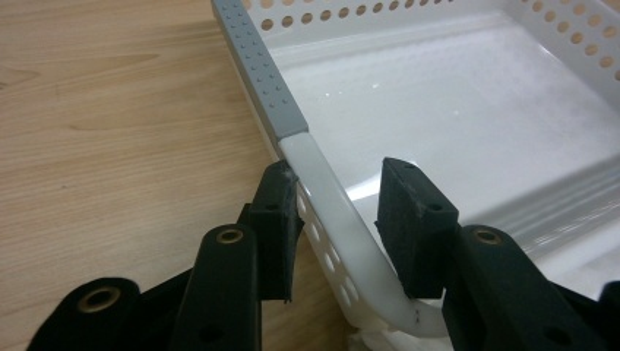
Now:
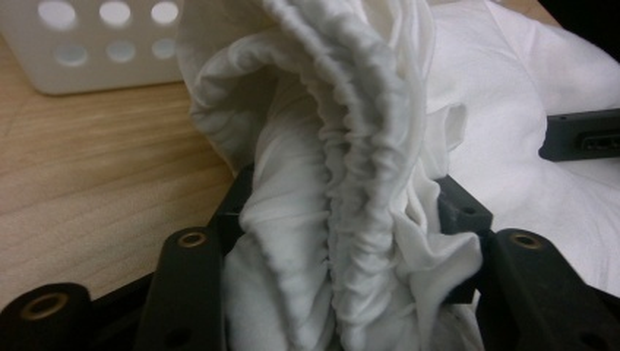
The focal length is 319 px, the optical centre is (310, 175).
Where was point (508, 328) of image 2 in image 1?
on the gripper
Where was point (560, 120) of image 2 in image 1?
out of view
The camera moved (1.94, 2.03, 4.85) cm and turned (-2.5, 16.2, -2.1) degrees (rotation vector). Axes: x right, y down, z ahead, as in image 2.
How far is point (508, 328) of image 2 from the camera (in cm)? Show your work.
Match in image 1: it moves with the camera, so can't triangulate
Estimated depth ≈ 5.9 cm
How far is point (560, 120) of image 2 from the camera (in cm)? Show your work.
Match in image 1: out of view, so can't triangulate
Estimated depth ≈ 15.0 cm
